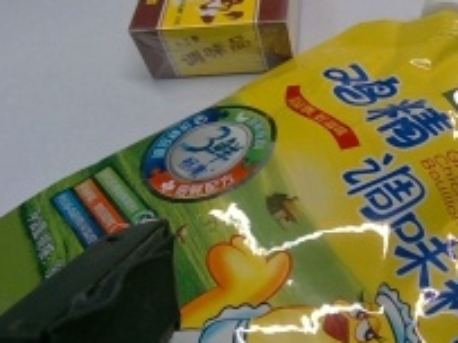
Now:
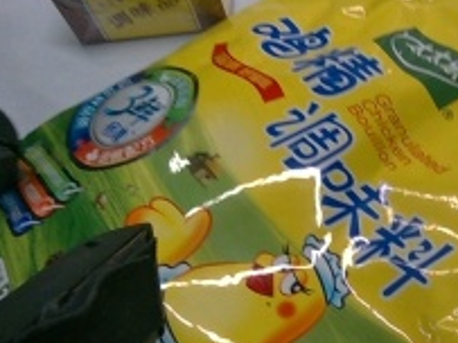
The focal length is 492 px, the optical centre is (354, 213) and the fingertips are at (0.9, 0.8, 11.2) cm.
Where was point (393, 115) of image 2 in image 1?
out of view
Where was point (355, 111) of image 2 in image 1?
[427, 165]
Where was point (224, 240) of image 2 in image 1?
[303, 283]
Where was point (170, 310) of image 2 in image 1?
out of view
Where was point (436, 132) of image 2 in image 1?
out of view
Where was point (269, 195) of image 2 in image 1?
[346, 242]
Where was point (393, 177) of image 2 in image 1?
out of view
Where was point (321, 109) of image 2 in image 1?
[395, 160]
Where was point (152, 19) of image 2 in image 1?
[223, 58]
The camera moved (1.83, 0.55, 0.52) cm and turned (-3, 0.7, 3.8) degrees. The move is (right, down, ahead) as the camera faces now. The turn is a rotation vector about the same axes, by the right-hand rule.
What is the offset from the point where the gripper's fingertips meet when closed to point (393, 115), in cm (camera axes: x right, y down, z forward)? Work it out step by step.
In image 1: out of view, so can't triangulate
Depth ≈ 14.1 cm
Right of the camera = (x − centre x) × depth / focal length = (393 − 354) × 14.1 / 492 = 1.1 cm
Down from the camera = (y − centre y) × depth / focal length = (115 − 213) × 14.1 / 492 = -2.8 cm
Offset = (right, down, depth) − fingertips = (1.1, -2.8, 14.1) − (0.9, 0.8, 11.2) = (0.2, -3.6, 2.9) cm
Would closing now pinch that exact spot? no
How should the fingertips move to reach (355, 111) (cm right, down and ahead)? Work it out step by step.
In image 1: (427, 165)
Lens distortion: small
With the camera's turn undone = (427, 165) rotated by (3, -0.7, -3.8) degrees = (417, 134)
Shift in x = 417 − 355 = 62 px
Pixels from centre = 417 − 354 = 63 px
Depth = (focal length × move right − pixels from centre × move ahead) / shift = (492 × 1.83 − 63 × 0.52) / 62 = (900.36 − 32.76) / 62 = 867.6 / 62 = 14.0 cm
Right of the camera = (x − centre x) × depth / focal length = (355 − 354) × 14.0 / 492 = 0.0 cm
Down from the camera = (y − centre y) × depth / focal length = (111 − 213) × 14.0 / 492 = -2.9 cm
Offset = (right, down, depth) − fingertips = (0.0, -2.9, 14.0) − (0.9, 0.8, 11.2) = (-0.9, -3.7, 2.8) cm
Would closing now pinch that exact spot? no
